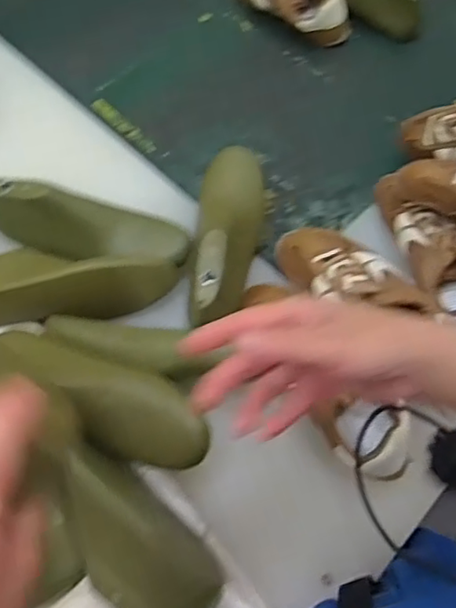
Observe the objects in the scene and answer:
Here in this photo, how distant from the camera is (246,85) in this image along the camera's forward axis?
0.88m

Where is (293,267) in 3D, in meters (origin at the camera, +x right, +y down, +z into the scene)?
(0.071, -0.041, 0.651)

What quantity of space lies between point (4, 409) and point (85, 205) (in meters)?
0.43

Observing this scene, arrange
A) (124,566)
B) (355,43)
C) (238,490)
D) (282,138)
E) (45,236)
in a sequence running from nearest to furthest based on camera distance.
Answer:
1. (124,566)
2. (238,490)
3. (45,236)
4. (282,138)
5. (355,43)

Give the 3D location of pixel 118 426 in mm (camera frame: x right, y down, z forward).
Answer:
(-93, 103, 526)

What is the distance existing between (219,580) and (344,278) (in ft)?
0.99

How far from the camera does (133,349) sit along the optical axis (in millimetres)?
577

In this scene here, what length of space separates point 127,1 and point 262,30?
0.715 feet

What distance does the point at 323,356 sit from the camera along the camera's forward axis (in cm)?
33.2

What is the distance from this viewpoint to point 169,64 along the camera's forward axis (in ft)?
2.97

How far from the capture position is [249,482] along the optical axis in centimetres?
57.6

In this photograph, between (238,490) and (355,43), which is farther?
(355,43)

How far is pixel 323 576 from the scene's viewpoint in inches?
22.01

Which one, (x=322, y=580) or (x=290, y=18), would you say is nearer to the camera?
(x=322, y=580)

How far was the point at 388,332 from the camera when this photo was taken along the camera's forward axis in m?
0.33

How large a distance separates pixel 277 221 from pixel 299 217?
0.094ft

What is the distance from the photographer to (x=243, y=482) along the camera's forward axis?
1.891 feet

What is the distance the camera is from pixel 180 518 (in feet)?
1.84

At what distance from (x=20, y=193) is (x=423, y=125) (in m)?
0.46

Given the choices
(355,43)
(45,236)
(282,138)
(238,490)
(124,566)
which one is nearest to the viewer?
(124,566)

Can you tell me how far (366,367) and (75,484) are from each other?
30.5 centimetres

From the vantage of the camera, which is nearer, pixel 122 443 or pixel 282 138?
pixel 122 443

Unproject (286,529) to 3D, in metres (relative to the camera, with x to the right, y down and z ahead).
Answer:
(0.053, 0.202, 0.570)
